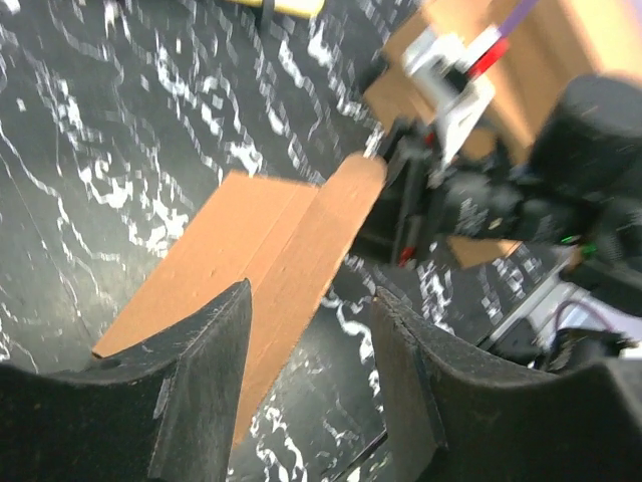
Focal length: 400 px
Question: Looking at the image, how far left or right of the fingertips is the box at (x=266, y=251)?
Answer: Left: 3.0 centimeters.

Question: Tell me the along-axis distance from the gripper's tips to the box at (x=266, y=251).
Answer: 8.3 centimeters.

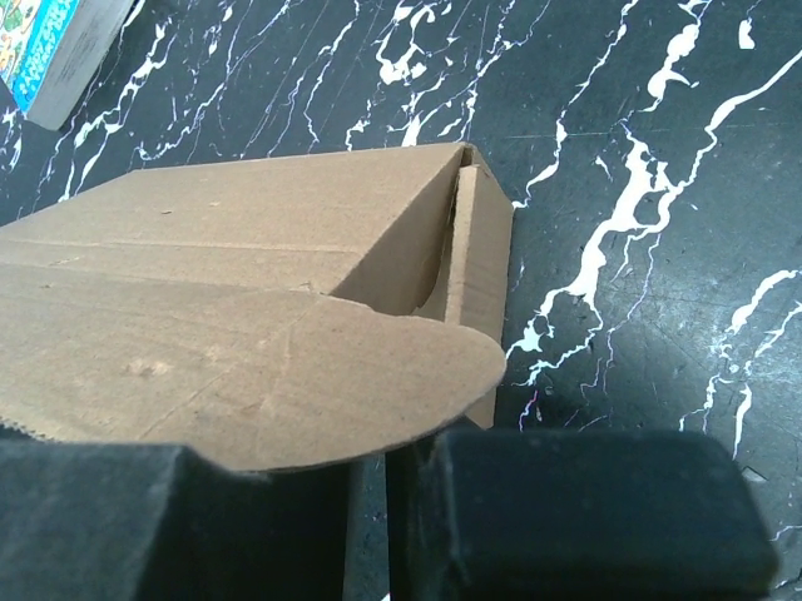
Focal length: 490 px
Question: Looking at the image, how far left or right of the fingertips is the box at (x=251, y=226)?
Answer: Left: 3.3 centimeters.

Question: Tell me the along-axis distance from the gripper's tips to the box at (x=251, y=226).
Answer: 2.1 centimeters.

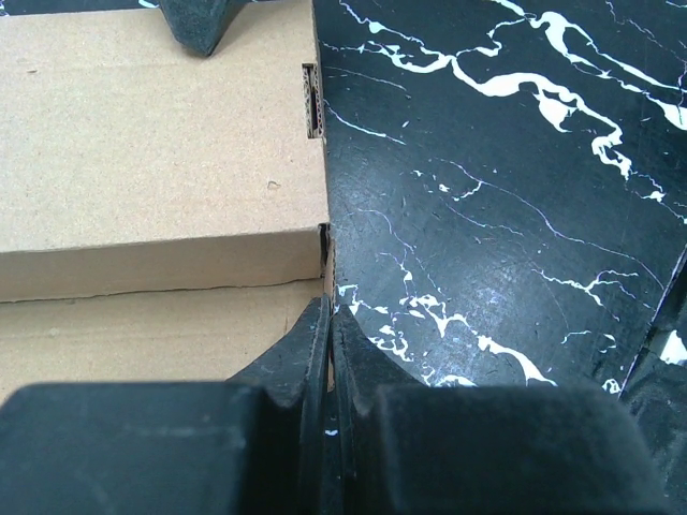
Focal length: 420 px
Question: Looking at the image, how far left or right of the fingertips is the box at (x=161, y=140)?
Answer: Left: 5.5 centimeters.

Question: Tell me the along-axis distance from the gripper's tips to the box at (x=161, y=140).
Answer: 3.4 centimeters.

